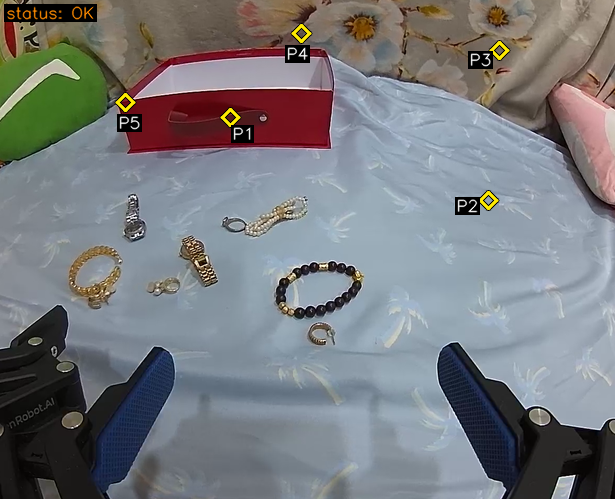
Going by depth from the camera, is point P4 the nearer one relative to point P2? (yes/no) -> No
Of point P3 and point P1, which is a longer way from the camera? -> point P3
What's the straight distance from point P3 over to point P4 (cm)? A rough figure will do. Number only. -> 45
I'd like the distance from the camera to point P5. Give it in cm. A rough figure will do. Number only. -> 39
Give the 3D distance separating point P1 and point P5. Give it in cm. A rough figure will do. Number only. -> 17
